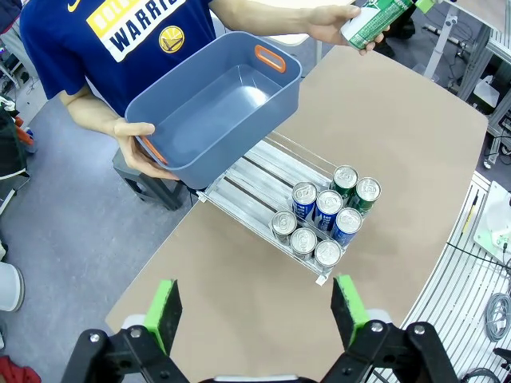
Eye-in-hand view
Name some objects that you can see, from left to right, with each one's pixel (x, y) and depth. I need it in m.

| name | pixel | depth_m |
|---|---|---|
| gray plastic stool | [149, 189] | 1.504 |
| metal rack | [259, 184] | 0.734 |
| silver soda can | [283, 223] | 0.567 |
| silver soda can | [303, 241] | 0.548 |
| blue soda can | [304, 195] | 0.564 |
| silver soda can | [327, 253] | 0.533 |
| blue soda can | [329, 203] | 0.551 |
| green soda can | [345, 178] | 0.565 |
| blue soda can | [348, 222] | 0.531 |
| green soda can | [367, 190] | 0.548 |
| green soda can | [374, 16] | 0.356 |
| metal rack | [454, 298] | 0.669 |

